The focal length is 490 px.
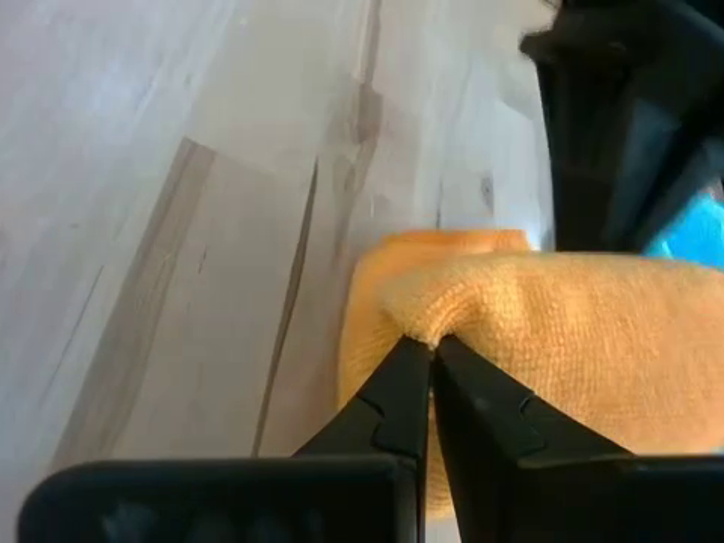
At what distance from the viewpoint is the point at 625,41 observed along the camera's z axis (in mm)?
120

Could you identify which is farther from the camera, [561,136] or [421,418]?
[561,136]

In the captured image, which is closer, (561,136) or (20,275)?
(20,275)

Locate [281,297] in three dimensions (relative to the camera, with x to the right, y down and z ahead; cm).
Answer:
(-2.5, 0.8, 15.3)

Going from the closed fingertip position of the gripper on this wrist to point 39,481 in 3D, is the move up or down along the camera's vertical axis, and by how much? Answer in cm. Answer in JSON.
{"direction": "down", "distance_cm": 2.6}

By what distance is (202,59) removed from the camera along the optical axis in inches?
6.64

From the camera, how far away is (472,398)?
0.074m

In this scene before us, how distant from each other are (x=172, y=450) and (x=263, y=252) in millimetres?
61

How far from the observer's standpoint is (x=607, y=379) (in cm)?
11.5

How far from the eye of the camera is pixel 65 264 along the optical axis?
123mm

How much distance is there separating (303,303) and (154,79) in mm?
84

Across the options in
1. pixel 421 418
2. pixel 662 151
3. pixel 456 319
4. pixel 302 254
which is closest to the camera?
pixel 421 418

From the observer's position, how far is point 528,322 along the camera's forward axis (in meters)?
0.109

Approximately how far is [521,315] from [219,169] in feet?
0.337

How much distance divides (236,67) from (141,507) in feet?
0.551

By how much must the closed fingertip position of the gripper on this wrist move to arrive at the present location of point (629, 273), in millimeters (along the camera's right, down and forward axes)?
(55, -17, 19)

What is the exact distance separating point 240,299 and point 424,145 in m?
0.113

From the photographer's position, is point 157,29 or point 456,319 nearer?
point 456,319

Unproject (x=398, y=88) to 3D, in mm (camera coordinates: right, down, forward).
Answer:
(17, -83, 219)

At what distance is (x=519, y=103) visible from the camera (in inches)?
10.69

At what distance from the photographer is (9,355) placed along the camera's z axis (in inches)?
4.34

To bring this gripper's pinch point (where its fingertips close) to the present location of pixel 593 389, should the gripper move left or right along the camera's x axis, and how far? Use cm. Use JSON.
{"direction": "right", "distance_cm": 3.7}

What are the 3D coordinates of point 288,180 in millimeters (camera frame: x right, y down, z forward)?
(-25, -31, 170)

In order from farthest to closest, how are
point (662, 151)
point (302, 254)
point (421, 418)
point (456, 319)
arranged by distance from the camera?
point (302, 254)
point (662, 151)
point (456, 319)
point (421, 418)

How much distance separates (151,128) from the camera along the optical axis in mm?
149

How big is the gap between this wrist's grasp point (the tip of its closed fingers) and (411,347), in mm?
17

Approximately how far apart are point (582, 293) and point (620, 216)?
33 mm
